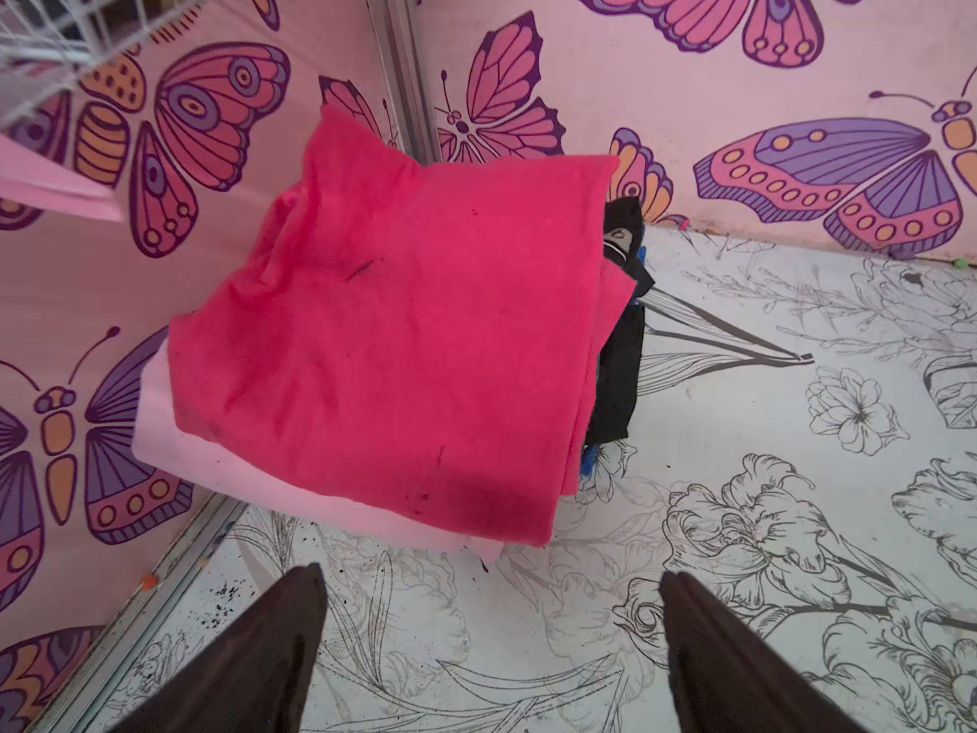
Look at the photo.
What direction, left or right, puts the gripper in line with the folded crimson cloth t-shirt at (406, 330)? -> left
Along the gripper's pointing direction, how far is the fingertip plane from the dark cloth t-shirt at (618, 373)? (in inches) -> 7.1 in
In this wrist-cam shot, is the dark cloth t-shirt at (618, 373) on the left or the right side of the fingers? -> right
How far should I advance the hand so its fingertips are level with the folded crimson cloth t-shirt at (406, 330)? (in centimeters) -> 14.4 cm
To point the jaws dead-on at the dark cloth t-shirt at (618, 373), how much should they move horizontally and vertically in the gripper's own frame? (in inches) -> 3.3 in to the right, then 1.8 in down
